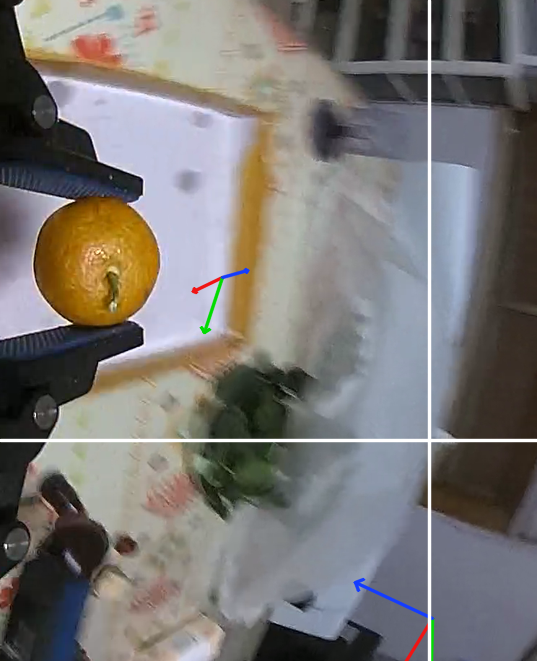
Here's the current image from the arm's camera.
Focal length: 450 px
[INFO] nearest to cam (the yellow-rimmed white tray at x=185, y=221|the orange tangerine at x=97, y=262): orange tangerine
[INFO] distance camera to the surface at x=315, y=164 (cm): 52.2
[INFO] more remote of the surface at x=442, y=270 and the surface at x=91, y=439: surface at x=442, y=270
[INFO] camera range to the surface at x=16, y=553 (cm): 6.9
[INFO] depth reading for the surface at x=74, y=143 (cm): 8.5
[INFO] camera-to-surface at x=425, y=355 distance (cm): 60.2
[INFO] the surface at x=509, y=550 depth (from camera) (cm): 128.0
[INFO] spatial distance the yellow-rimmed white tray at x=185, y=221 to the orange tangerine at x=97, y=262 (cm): 29.3
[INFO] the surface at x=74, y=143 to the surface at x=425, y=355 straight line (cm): 58.6
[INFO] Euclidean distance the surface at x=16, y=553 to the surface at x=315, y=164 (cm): 52.9
